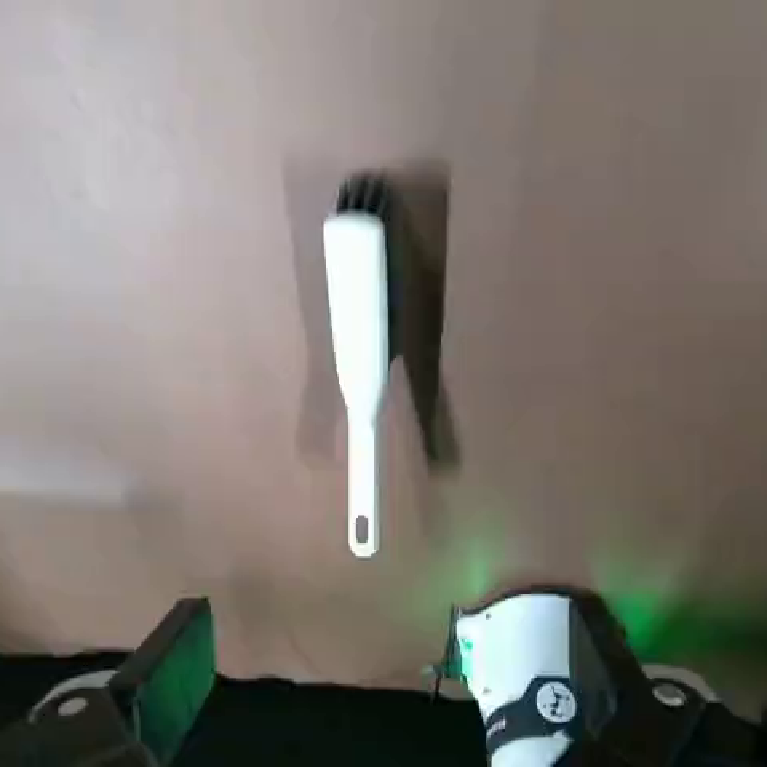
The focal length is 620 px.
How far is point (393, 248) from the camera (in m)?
0.45
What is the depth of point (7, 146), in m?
0.43
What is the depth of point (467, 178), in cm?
41.7
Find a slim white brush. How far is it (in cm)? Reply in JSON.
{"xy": [355, 230], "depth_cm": 39.1}
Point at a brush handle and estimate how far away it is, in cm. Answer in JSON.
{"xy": [361, 483], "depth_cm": 49.3}
